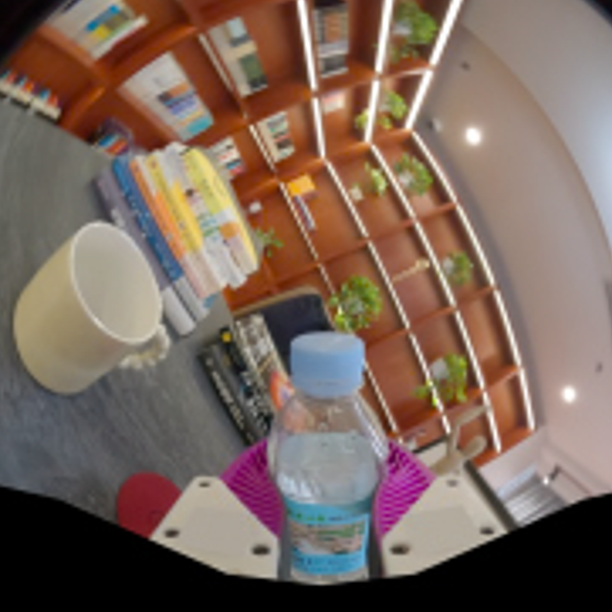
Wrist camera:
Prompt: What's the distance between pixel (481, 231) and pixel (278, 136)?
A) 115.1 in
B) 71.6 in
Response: B

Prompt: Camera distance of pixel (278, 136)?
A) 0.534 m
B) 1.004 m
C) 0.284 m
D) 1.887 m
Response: D

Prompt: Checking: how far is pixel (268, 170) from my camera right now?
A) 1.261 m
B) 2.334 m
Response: B

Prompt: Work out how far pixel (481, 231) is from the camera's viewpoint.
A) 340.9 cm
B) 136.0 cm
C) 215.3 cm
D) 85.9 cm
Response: C

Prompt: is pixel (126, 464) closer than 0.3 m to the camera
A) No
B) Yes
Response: B

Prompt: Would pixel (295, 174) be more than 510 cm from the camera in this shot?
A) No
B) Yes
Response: A

